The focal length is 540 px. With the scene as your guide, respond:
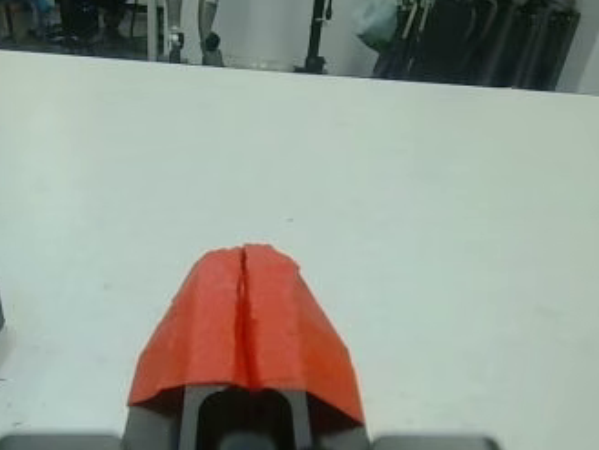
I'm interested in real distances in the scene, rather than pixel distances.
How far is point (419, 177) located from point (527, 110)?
0.267 meters

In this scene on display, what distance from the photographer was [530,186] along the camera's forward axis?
0.411 m

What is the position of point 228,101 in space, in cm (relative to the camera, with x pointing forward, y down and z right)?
(52.2, -11.3, -6.7)

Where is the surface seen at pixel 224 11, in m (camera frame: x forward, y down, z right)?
(3.110, -1.133, -0.413)

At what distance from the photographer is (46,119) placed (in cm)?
42.4

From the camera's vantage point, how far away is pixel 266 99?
0.542 m

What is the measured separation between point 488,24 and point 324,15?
121.5 centimetres

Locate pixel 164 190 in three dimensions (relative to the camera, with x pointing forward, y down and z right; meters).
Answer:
(0.332, -0.021, -0.082)

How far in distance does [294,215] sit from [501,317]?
12.7cm

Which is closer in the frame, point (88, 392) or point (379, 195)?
point (88, 392)

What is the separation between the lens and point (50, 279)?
23.3cm

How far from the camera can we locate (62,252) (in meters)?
0.256

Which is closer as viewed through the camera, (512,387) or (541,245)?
(512,387)

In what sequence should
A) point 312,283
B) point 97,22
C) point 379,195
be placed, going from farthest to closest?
point 97,22 → point 379,195 → point 312,283

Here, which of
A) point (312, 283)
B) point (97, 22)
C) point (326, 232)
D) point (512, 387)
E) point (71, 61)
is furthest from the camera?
point (97, 22)

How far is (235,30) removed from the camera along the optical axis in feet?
10.309

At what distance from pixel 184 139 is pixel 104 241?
0.538 feet

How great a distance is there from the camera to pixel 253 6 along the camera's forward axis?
3.082 m

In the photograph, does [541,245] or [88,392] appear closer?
[88,392]

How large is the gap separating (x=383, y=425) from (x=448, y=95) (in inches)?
19.83

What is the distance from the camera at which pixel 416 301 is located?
257 mm

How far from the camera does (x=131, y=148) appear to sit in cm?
38.8

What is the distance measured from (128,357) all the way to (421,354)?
0.384 feet
